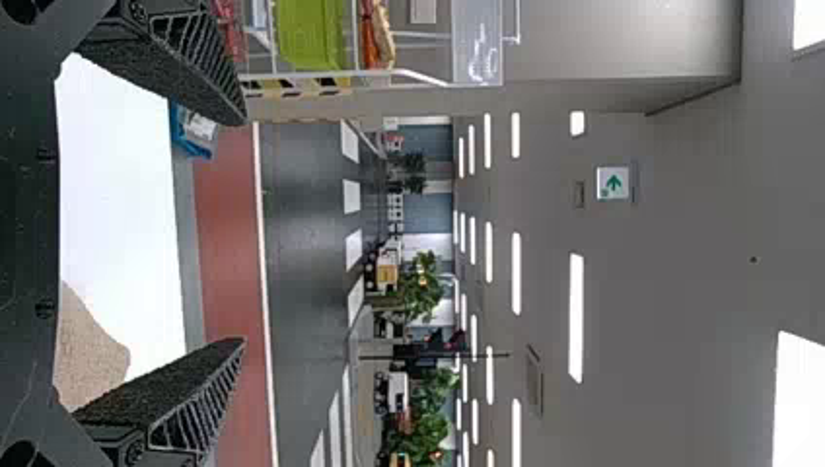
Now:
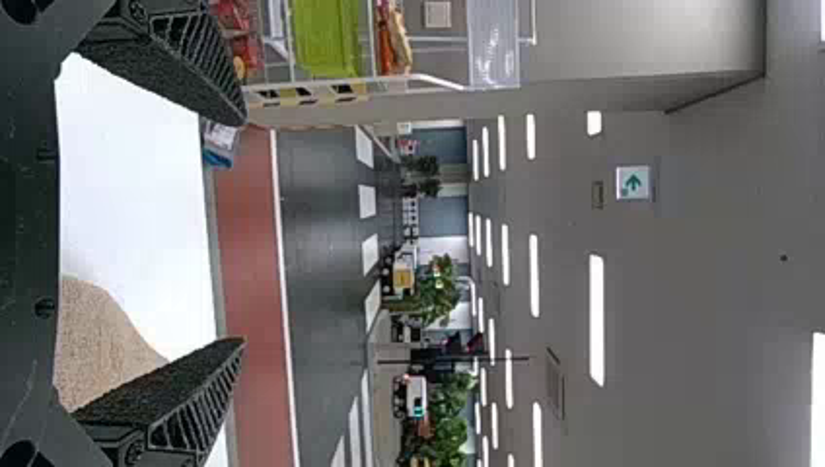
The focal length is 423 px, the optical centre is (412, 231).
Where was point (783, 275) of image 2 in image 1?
[753, 276]
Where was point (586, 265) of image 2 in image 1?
[567, 264]
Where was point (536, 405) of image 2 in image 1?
[515, 402]
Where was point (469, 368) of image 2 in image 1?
[451, 365]
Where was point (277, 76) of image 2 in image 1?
[259, 67]
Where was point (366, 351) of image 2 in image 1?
[348, 347]
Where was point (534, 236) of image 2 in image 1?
[516, 234]
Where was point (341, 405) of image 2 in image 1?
[321, 401]
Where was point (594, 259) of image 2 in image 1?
[574, 258]
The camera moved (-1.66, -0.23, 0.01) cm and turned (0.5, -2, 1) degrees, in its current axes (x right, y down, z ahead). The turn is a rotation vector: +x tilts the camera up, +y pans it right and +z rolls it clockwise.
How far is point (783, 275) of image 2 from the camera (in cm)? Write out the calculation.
Same point in image 1: (753, 276)
Lens distortion: small
Without the rotation = (753, 276) rotated by (-0.5, 2, -1) degrees = (779, 275)
Disparity in x = 779 - 783 = -4 px, too small to triangulate
Depth by eye ≈ 193.3 cm
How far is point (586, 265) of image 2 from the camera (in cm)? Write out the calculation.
Same point in image 1: (567, 264)
Lens distortion: small
Without the rotation = (567, 264) rotated by (-0.5, 2, -1) degrees = (585, 265)
Disparity in x = 585 - 586 = -1 px, too small to triangulate
Depth by eye ≈ 439.3 cm
